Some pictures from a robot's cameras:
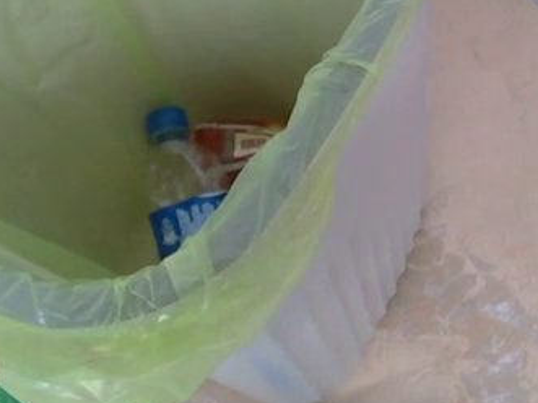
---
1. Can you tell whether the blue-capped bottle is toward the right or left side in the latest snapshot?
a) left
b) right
a
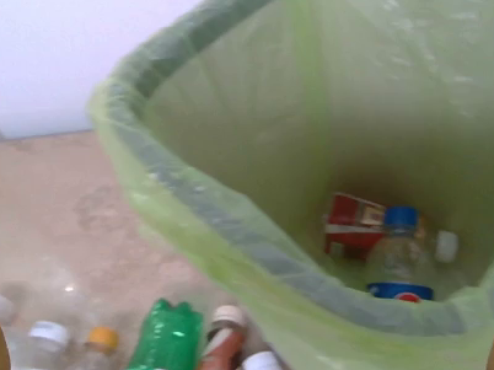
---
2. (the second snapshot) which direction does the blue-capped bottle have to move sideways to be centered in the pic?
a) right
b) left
b
